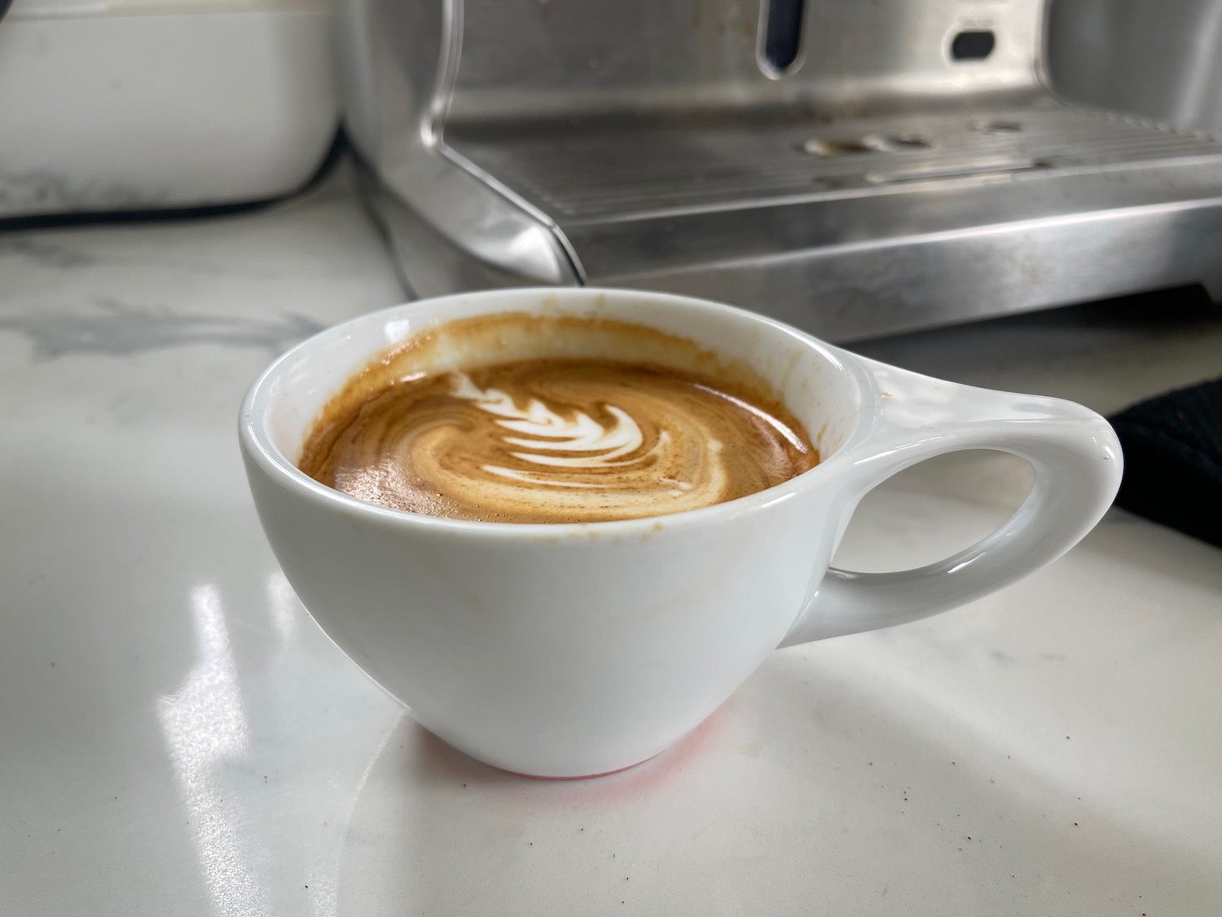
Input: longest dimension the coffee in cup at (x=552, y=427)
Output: Approximately 3 inches.
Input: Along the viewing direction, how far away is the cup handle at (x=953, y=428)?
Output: Approximately 8 inches.
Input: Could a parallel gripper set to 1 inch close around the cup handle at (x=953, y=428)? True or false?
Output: False.
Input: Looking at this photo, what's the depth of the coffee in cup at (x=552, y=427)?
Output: Approximately 10 inches.
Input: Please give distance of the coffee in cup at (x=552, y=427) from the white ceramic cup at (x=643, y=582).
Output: Approximately 3 inches.
